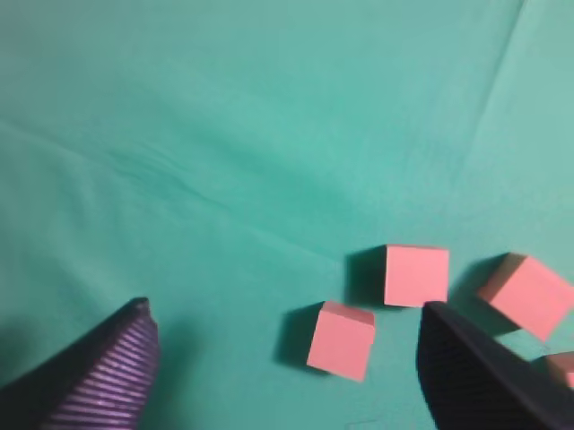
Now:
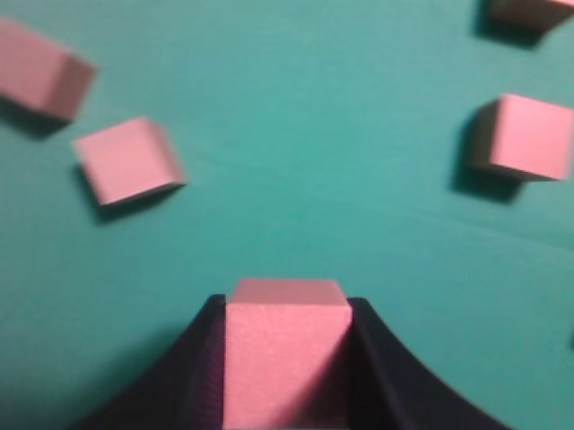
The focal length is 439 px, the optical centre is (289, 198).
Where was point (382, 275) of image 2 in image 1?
out of view
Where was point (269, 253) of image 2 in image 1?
out of view
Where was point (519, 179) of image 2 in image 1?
out of view
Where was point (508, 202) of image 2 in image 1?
out of view
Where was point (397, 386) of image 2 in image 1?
on the gripper
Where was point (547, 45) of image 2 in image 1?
out of view
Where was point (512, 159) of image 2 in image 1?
out of view
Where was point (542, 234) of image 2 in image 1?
out of view
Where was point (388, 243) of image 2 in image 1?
out of view
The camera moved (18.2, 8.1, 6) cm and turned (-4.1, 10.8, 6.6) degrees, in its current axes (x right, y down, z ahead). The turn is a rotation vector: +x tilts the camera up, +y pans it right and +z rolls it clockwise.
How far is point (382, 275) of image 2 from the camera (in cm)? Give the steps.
Match in image 1: out of view, so can't triangulate
Depth by eye ~ 21.5 cm
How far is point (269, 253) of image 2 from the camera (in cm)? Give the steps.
Match in image 1: out of view, so can't triangulate
Depth by eye ~ 21.3 cm
